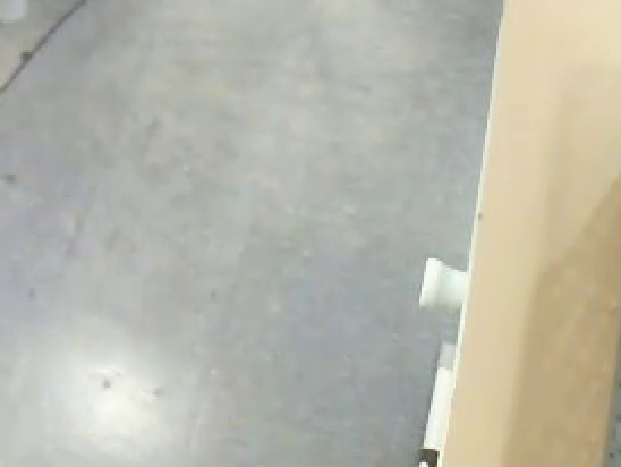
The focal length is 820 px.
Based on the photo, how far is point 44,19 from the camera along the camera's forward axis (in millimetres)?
1533

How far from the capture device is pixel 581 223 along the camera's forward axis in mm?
413

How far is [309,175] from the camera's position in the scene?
1.37 m

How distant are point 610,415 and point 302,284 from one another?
931mm

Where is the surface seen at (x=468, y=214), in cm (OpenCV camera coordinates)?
(25.9, -3.4, 134.2)

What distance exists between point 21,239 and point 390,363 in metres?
0.65

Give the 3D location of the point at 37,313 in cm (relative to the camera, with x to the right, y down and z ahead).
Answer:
(-44.2, 12.3, 127.6)

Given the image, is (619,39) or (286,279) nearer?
(619,39)

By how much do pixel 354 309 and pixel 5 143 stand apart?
69.3 cm

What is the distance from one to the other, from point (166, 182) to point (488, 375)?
105.2cm

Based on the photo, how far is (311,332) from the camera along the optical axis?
4.127 ft

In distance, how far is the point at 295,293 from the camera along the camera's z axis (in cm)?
128.5

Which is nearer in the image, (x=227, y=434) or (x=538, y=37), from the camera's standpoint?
(x=538, y=37)

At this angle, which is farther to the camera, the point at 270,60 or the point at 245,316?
the point at 270,60

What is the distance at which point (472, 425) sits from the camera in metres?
0.37

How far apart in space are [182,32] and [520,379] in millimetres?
1259

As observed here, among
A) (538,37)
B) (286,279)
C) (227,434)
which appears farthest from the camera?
(286,279)

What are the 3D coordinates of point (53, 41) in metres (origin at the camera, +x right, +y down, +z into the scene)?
(-0.493, -0.373, 1.505)

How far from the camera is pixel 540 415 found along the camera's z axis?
1.223 feet

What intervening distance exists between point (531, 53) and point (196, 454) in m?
0.89

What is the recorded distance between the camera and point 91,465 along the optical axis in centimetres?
117.2

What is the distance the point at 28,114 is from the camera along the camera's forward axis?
4.713 feet

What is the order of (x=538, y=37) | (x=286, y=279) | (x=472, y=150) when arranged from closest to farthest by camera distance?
(x=538, y=37), (x=286, y=279), (x=472, y=150)
